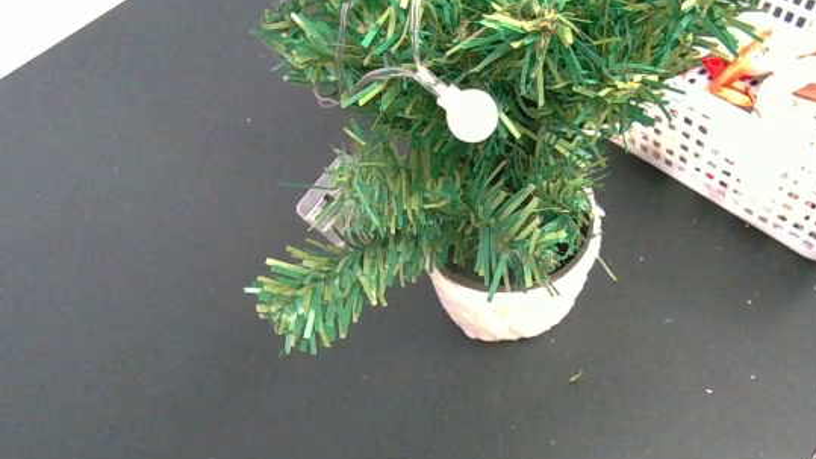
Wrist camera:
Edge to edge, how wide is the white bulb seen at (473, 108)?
15 mm
